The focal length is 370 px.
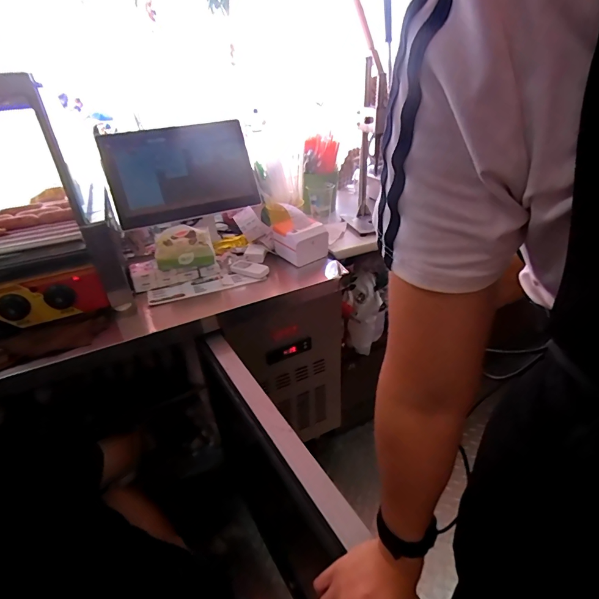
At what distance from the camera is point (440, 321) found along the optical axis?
10.12 inches

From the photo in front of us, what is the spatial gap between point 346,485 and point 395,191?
1.31 metres

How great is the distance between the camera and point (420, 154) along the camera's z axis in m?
0.20

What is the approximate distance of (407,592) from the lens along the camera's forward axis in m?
0.40

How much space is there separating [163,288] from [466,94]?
85.6cm

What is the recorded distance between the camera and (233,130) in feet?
3.43

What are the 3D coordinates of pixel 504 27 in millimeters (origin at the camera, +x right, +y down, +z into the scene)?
(85, -112, 151)

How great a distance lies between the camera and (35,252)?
76.8 cm

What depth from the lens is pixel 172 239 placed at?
0.88m

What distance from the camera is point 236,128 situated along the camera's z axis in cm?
103.9

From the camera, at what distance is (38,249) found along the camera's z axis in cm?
77.3

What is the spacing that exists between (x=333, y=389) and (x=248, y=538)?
526mm

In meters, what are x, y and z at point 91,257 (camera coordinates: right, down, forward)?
(-0.447, -0.090, 0.786)

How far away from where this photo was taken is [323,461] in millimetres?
1366

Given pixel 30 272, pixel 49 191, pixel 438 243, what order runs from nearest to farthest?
1. pixel 438 243
2. pixel 30 272
3. pixel 49 191

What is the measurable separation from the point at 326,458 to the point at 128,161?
1171 millimetres

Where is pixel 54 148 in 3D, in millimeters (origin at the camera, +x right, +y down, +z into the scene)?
(-467, -287, 697)

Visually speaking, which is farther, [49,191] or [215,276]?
[49,191]

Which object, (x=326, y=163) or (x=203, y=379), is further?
(x=326, y=163)

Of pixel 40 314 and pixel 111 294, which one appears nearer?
pixel 40 314

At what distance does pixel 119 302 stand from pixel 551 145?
3.279 ft

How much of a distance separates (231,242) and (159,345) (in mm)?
382

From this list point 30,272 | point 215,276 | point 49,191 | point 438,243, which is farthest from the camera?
point 49,191
